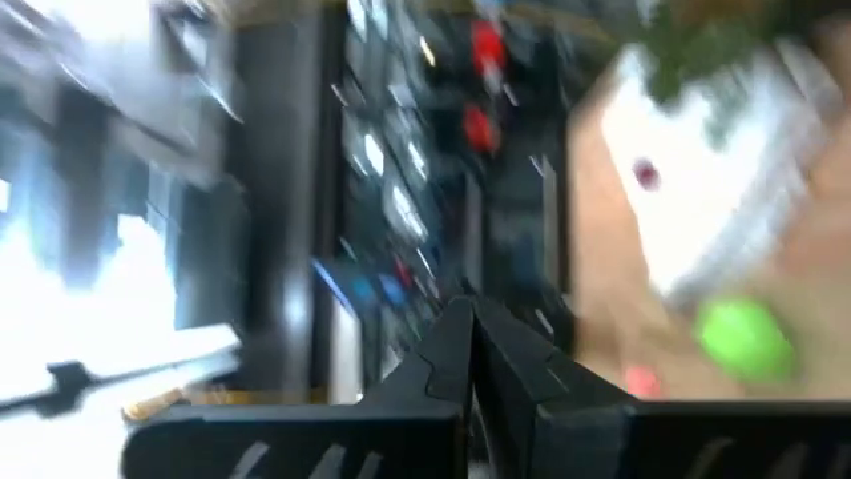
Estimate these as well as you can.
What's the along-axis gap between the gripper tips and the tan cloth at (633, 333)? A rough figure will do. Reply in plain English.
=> Around 33 centimeters forward.
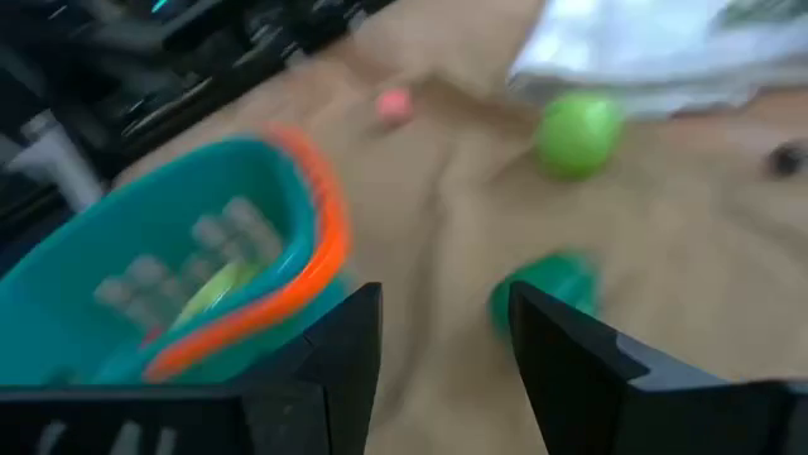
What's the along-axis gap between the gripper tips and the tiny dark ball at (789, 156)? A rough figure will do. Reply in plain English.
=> Around 12 centimeters forward.
